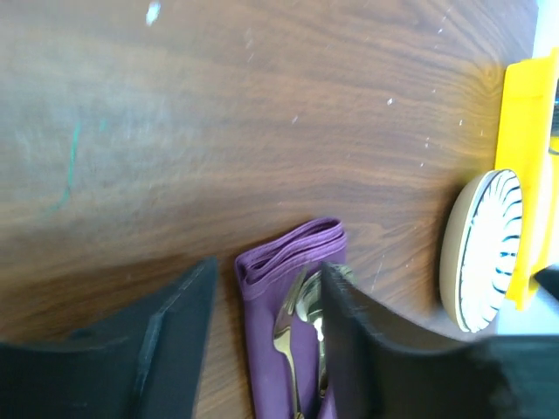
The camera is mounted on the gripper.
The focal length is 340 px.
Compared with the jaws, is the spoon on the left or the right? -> Confirmed: right.
